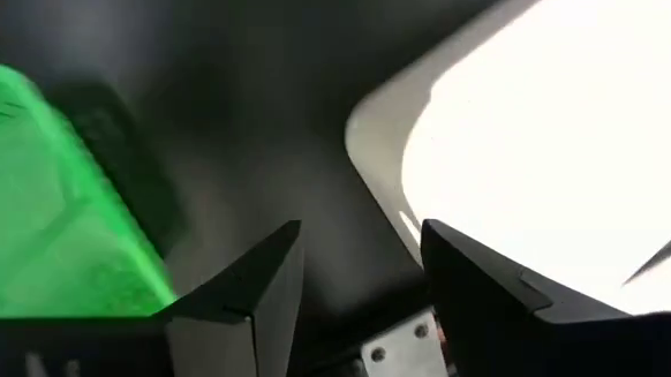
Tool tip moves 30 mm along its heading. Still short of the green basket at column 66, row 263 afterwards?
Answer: Yes
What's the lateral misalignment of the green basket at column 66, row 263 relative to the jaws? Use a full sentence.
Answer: To line the gripper up with the green basket at column 66, row 263, it needs to move 13.8 cm left.
